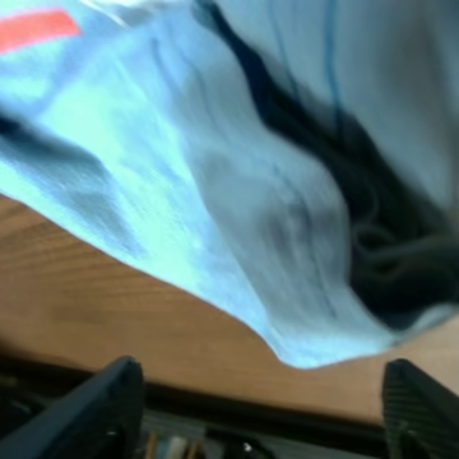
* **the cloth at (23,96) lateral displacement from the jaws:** 7.0cm to the left
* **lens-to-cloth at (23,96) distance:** 12.0cm
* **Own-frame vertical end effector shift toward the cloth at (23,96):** Up
